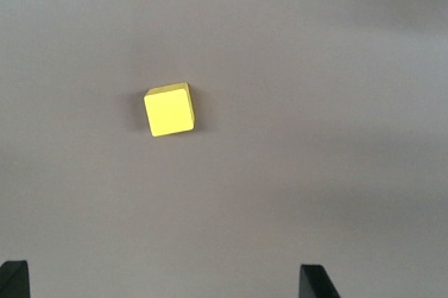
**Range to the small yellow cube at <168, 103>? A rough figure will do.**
about 52cm

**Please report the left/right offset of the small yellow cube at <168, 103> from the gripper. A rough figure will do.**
2cm left

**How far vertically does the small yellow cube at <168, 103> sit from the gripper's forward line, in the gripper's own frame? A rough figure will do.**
2cm up

